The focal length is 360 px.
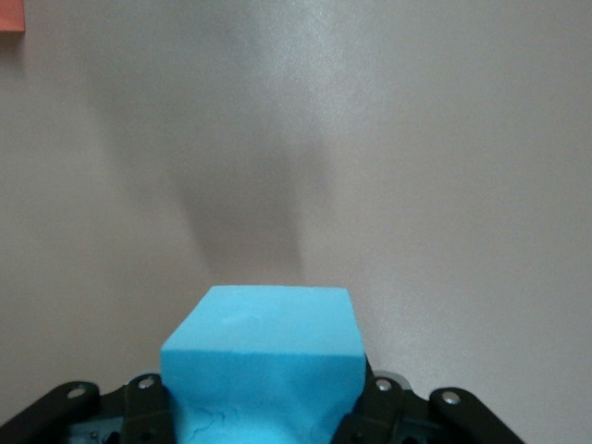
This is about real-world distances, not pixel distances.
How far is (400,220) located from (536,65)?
5.18 inches

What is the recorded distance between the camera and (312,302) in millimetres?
144

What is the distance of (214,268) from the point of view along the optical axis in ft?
0.83

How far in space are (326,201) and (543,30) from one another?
0.17 metres

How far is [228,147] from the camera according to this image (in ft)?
0.80

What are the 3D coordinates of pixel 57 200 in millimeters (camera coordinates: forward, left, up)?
(254, 172, 18)

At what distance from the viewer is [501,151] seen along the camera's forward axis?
0.24 metres

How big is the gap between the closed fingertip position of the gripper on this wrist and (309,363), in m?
0.07

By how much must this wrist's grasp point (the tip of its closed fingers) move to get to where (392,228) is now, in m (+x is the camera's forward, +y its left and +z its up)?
(0.081, -0.074, 0.060)

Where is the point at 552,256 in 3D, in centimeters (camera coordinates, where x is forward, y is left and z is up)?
(24.2, -17.3, -2.1)

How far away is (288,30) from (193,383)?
0.22 meters

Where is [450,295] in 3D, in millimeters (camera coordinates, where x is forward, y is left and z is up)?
(249, -105, -48)

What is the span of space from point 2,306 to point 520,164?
0.38 meters

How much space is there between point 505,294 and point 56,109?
13.26 inches

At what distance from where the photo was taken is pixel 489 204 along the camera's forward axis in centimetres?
24.0

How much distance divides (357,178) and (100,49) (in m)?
0.20

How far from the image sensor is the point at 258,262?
0.827 feet

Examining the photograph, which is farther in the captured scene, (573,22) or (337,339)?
(573,22)

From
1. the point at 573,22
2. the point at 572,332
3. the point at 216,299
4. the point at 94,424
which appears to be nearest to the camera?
the point at 94,424

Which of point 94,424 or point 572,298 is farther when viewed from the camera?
point 572,298

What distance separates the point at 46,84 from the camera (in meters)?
0.24

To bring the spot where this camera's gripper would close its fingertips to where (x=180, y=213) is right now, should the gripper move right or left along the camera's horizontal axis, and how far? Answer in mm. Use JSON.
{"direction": "left", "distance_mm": 72}

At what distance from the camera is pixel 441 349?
25.3 cm

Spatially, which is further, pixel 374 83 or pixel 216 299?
pixel 374 83

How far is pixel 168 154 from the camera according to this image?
9.70 inches

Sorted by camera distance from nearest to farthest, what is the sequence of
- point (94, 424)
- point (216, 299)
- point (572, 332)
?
point (94, 424), point (216, 299), point (572, 332)

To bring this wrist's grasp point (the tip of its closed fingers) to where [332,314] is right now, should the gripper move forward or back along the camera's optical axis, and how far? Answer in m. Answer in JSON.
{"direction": "back", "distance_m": 0.030}
